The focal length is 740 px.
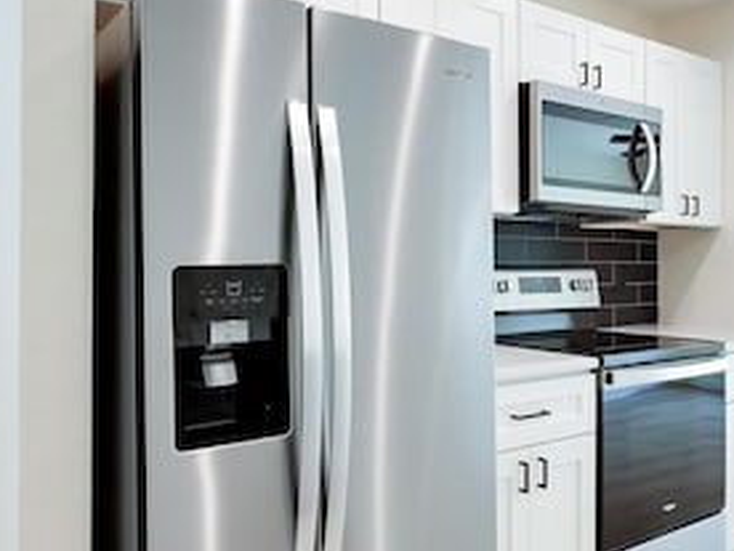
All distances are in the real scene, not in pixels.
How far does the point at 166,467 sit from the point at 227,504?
0.15 metres

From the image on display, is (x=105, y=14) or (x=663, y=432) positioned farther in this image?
(x=663, y=432)

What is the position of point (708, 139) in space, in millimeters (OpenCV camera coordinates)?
(1636, -650, 3598)

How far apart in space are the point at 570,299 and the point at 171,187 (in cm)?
232

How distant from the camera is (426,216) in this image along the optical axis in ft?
5.92

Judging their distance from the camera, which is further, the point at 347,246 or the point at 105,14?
the point at 105,14

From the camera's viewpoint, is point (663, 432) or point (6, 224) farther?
point (663, 432)

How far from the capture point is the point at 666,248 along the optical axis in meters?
3.92

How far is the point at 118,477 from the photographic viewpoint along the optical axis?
151 centimetres

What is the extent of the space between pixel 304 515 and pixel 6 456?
2.00 ft

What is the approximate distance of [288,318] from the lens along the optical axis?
1559mm

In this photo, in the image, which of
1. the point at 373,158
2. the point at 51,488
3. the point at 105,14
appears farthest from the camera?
the point at 105,14

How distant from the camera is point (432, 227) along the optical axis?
1.81 meters

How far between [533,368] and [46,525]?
1.47 m

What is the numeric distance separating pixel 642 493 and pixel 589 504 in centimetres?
28

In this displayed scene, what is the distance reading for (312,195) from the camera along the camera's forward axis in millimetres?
1542

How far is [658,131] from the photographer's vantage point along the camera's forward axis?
324cm

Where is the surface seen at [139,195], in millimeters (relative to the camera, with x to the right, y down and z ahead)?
(-444, -154, 1419)

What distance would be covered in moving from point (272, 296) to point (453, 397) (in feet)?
1.84

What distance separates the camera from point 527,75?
2.82 meters

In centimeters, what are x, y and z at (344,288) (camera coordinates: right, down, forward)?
(-5, 3, 157)

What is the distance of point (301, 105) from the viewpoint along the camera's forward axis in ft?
5.16

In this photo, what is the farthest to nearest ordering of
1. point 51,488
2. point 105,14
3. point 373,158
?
point 105,14
point 373,158
point 51,488
